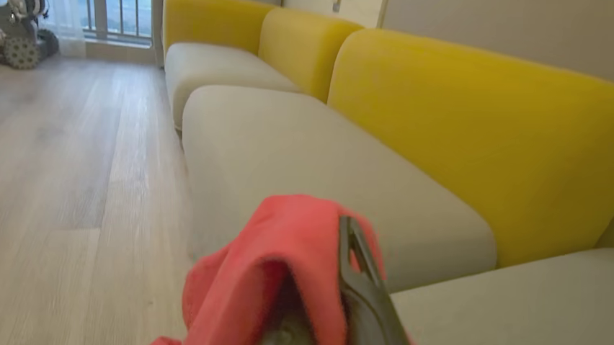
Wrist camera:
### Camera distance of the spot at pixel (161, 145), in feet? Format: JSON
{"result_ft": 5.5}

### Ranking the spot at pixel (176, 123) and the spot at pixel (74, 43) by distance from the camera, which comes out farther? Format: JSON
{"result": "spot at pixel (74, 43)"}

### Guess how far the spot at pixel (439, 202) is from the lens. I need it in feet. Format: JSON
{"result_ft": 2.6}

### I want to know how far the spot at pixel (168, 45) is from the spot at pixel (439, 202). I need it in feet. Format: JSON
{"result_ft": 7.7}

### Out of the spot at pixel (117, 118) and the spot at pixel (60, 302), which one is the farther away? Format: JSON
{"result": "spot at pixel (117, 118)"}

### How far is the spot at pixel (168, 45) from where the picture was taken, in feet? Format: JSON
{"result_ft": 8.3}

